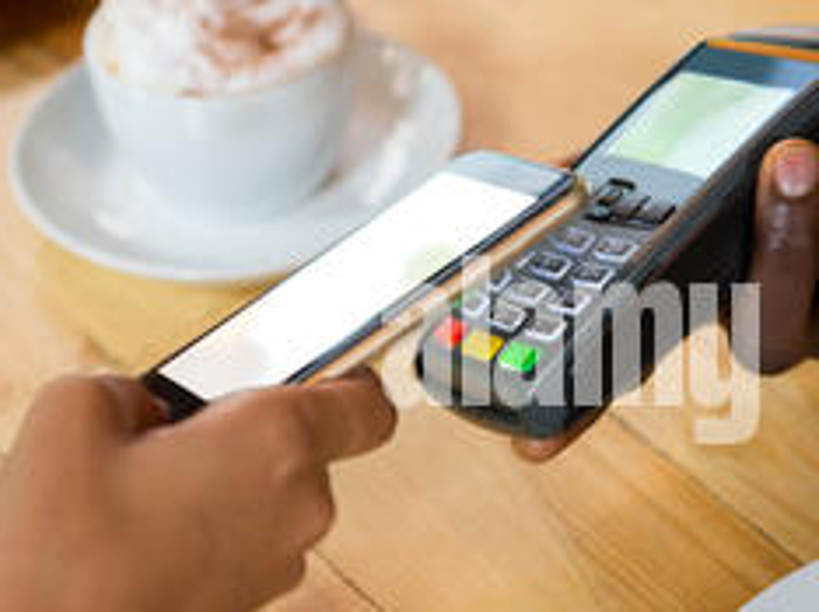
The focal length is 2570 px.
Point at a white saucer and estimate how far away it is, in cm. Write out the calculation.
Location: (253, 250)
Edges: (26, 211), (460, 138)
Apparent span = √((460 - 26)² + (211 - 138)²) = 440 px
Physical span ≈ 16.0 cm
Distance = focal length · physical span / apparent span = 2570 · 16.0 / 440 = 93.5 cm
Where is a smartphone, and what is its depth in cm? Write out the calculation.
Location: (365, 281)
Edges: (169, 403), (558, 169)
Apparent span = √((558 - 169)² + (403 - 169)²) = 454 px
Physical span ≈ 12.8 cm
Distance = focal length · physical span / apparent span = 2570 · 12.8 / 454 = 72.5 cm
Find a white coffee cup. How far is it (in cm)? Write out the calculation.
Location: (229, 131)
Edges: (106, 124), (341, 138)
Apparent span = √((341 - 106)² + (138 - 124)²) = 235 px
Physical span ≈ 8.2 cm
Distance = focal length · physical span / apparent span = 2570 · 8.2 / 235 = 89.7 cm
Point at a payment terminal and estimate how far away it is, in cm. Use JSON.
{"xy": [642, 229], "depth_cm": 76.7}
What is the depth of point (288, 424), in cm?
69.4
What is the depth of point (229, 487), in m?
0.681
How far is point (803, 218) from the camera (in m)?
0.790
